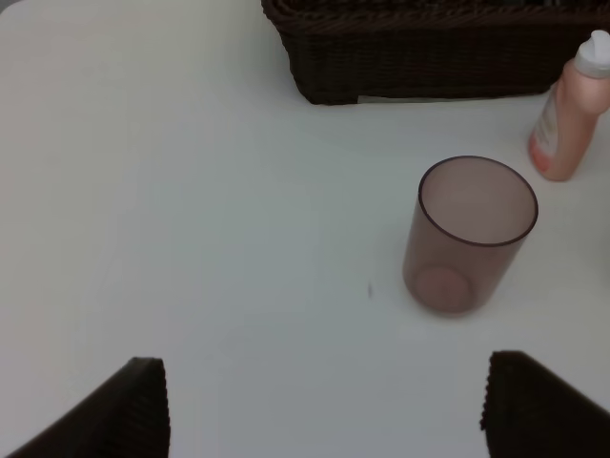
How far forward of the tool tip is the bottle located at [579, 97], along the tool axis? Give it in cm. 32.0
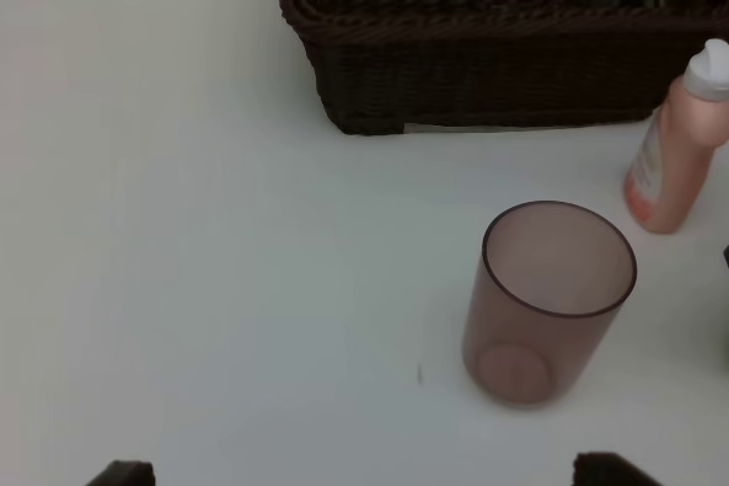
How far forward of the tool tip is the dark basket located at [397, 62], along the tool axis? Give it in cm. 38.5
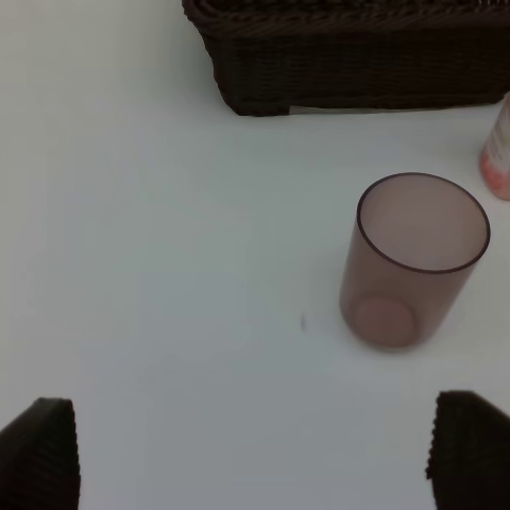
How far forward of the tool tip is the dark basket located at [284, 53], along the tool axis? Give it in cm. 38.7
